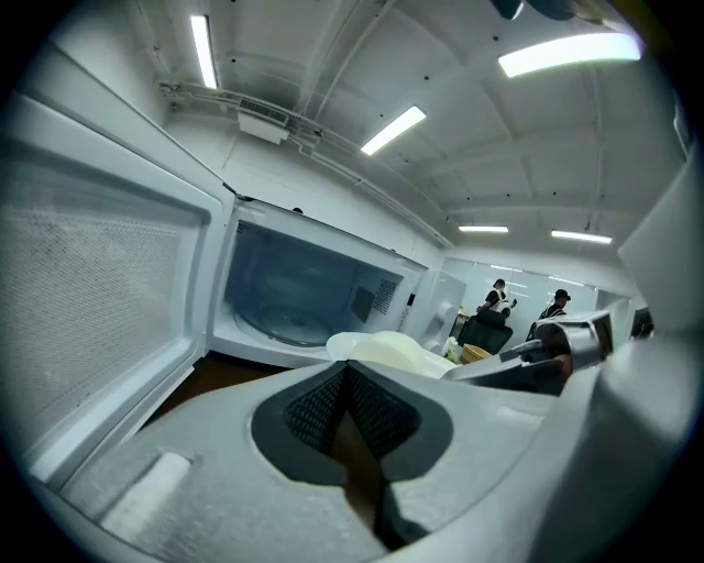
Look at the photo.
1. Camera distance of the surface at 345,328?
1.5 feet
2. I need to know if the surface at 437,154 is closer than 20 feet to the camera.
yes
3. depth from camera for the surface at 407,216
12.8 feet
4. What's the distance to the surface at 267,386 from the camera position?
0.2 feet
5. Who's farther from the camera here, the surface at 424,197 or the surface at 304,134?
the surface at 424,197
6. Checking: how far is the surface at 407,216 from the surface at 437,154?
5.2 feet
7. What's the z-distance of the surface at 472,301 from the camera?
12.3 feet
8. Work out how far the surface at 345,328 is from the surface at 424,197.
14.2 feet
